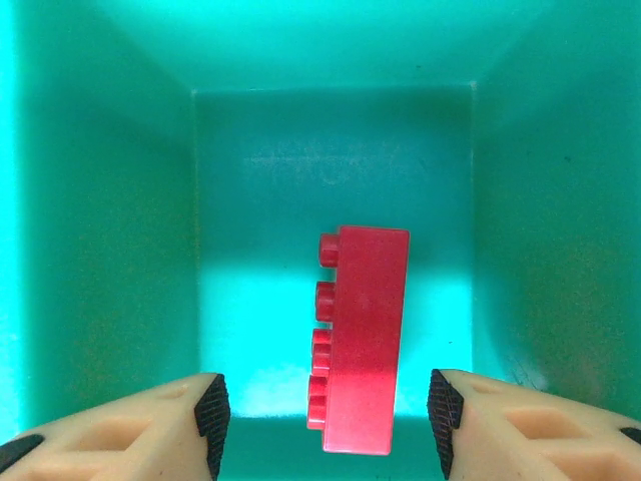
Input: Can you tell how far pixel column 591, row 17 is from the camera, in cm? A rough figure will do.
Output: 8 centimetres.
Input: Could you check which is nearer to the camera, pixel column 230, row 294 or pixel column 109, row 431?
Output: Pixel column 109, row 431.
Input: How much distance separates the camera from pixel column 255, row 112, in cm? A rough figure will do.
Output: 14 centimetres.
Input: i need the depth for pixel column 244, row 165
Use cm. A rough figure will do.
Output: 14 centimetres.
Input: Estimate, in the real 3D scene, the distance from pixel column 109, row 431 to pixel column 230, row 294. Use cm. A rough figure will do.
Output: 8 centimetres.
